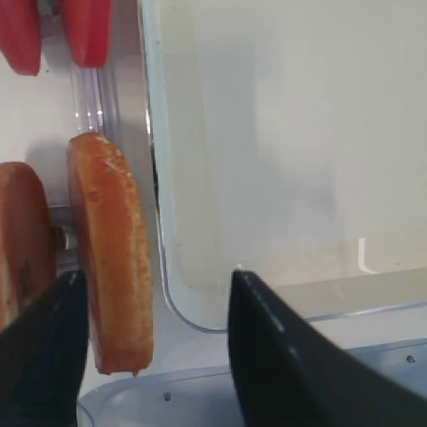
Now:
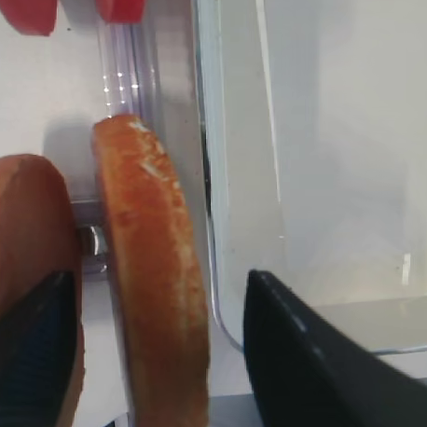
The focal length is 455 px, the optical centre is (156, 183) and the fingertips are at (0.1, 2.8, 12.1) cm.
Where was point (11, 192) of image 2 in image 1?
[11, 184]
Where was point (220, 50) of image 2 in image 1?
[165, 89]
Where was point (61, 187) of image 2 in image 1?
[42, 192]
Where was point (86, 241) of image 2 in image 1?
[59, 238]
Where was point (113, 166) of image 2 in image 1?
[85, 163]
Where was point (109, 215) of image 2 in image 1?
[82, 194]
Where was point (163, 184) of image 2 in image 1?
[120, 174]
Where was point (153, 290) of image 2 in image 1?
[114, 241]
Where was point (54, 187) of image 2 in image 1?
[37, 190]
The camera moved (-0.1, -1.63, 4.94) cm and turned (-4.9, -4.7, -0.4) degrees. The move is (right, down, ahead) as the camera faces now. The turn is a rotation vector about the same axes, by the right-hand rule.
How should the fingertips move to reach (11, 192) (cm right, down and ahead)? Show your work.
Same point in image 1: (11, 184)
Lens distortion: small
Corrected for the turn = (11, 184) rotated by (4.9, 4.7, 0.4) degrees = (51, 145)
Shift in y = 145 - 192 = -47 px
Pixels from centre = 145 - 183 = -38 px
Depth = (focal length × move down - pixels from centre × move ahead) / shift = (455 × (-1.63) - (-38) × 4.94) / (-47) = (-741.65 - (-187.72)) / (-47) = -553.93 / (-47) = 11.8 cm
Right of the camera = (x - centre x) × depth / focal length = (11 - 156) × 11.8 / 455 = -3.8 cm
Down from the camera = (y - centre y) × depth / focal length = (192 - 183) × 11.8 / 455 = 0.2 cm
Offset = (right, down, depth) - fingertips = (-3.8, 0.2, 11.8) - (0.1, 2.8, 12.1) = (-3.9, -2.6, -0.3) cm
Would closing now pinch that exact spot? no
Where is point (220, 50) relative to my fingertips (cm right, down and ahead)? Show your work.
Same point in image 1: (165, 89)
Lens distortion: small
Corrected for the turn = (165, 89) rotated by (4.9, 4.7, 0.4) degrees = (204, 47)
Shift in x = 204 - 220 = -16 px
Pixels from centre = 204 - 156 = 48 px
Depth = (focal length × move right - pixels from centre × move ahead) / shift = (455 × (-0.1) - 48 × 4.94) / (-16) = (-45.5 - 237.12) / (-16) = -282.62 / (-16) = 17.7 cm
Right of the camera = (x - centre x) × depth / focal length = (220 - 156) × 17.7 / 455 = 2.5 cm
Down from the camera = (y - centre y) × depth / focal length = (50 - 183) × 17.7 / 455 = -5.2 cm
Offset = (right, down, depth) - fingertips = (2.5, -5.2, 17.7) - (0.1, 2.8, 12.1) = (2.4, -8.0, 5.6) cm
Would closing now pinch that exact spot? no
